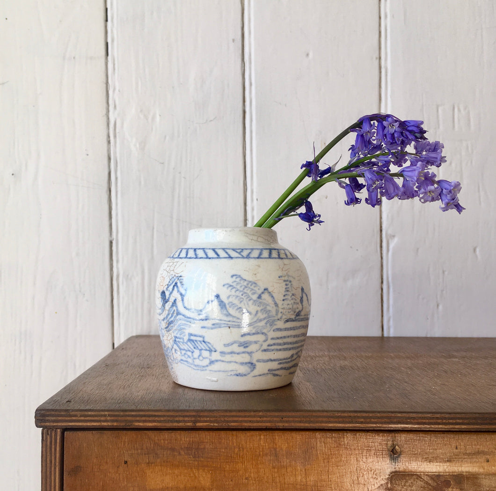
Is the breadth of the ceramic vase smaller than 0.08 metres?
No
